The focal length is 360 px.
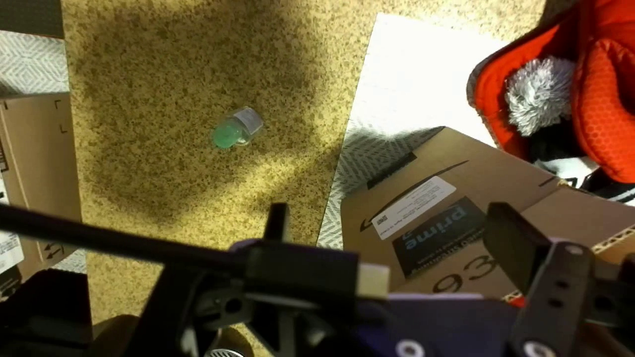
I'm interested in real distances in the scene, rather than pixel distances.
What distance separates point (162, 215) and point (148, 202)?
1.04 inches

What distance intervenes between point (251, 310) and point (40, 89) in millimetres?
748

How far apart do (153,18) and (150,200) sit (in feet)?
0.777

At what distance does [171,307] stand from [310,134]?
1.274ft

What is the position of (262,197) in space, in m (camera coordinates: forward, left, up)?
(0.498, 0.079, -0.025)

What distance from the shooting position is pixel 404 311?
9.2 cm

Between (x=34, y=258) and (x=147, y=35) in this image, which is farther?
(x=34, y=258)

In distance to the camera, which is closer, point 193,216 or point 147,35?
point 147,35

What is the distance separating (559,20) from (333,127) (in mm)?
270

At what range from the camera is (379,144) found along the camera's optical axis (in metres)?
0.467

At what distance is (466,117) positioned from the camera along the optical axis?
450mm

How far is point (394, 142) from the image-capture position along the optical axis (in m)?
0.464

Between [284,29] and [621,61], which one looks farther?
[284,29]

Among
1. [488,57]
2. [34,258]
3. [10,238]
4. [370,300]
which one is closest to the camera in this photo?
[370,300]

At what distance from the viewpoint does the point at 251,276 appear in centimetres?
9.4

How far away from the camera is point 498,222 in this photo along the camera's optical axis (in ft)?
0.493

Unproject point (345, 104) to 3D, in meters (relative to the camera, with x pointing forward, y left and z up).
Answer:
(0.454, -0.032, 0.093)

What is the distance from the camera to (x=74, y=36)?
0.447 metres

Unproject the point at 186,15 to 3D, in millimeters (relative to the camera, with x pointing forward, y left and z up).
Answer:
(432, 158, 195)

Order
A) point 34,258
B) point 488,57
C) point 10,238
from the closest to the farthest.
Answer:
point 488,57 → point 10,238 → point 34,258

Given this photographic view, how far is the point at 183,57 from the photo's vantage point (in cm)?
44.7

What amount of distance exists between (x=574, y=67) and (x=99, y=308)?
0.706 meters

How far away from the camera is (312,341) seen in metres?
0.088
